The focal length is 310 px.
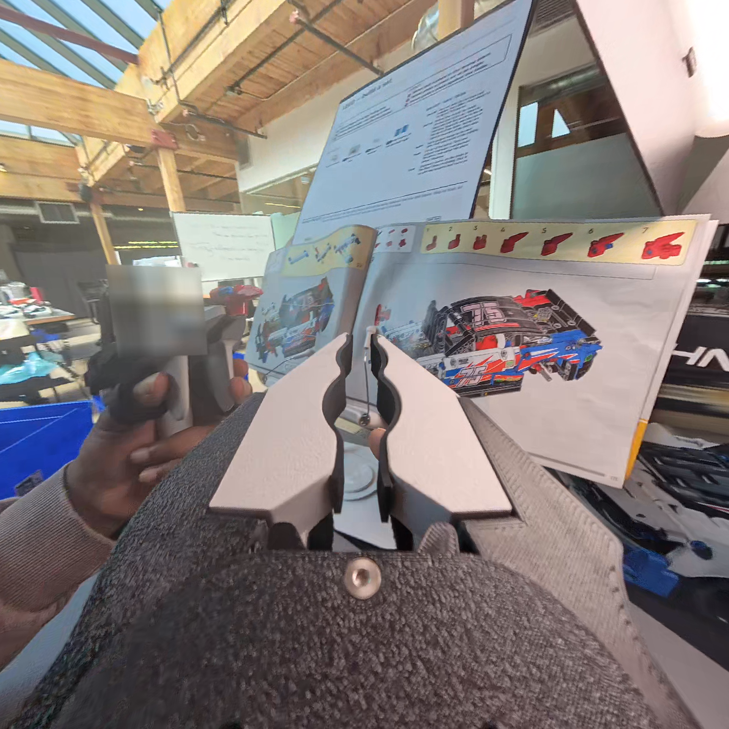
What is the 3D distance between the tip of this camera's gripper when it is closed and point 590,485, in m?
0.276

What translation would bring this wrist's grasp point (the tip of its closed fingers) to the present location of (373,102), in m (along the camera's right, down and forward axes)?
(0.012, -0.349, 0.271)

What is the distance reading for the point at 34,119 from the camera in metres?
3.598

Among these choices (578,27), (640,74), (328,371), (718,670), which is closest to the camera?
(328,371)

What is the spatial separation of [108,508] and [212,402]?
0.341ft

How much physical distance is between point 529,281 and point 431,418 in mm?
217

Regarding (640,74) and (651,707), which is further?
(640,74)

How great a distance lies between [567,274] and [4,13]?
20.502 feet

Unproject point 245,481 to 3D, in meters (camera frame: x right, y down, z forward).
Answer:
(-0.027, 0.026, 0.069)

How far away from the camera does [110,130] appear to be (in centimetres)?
417.7

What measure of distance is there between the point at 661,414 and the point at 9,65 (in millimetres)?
6218

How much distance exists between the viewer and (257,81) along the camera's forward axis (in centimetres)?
421.5

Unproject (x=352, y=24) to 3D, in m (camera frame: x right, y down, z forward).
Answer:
(-0.126, -3.692, 3.321)

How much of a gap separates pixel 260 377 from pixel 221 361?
0.236 metres

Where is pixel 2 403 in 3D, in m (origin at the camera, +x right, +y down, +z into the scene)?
(-2.959, 0.318, 2.497)

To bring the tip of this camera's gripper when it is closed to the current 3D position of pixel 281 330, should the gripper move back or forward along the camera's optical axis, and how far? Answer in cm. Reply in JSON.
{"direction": "forward", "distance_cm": 27.2}

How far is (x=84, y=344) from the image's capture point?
191.37 inches

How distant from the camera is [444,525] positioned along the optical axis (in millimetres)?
60

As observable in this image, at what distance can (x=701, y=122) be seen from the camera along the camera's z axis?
21.2 cm

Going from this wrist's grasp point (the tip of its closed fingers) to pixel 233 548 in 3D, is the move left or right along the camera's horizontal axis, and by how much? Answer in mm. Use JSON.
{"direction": "left", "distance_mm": 24}

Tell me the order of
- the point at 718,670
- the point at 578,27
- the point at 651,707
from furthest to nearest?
the point at 578,27 → the point at 718,670 → the point at 651,707

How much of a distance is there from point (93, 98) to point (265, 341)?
599.3cm

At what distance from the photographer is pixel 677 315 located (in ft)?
0.678

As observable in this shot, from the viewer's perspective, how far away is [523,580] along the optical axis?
0.162ft

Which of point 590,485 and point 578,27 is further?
point 578,27

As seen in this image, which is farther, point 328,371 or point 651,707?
point 328,371

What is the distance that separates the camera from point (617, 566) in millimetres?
255
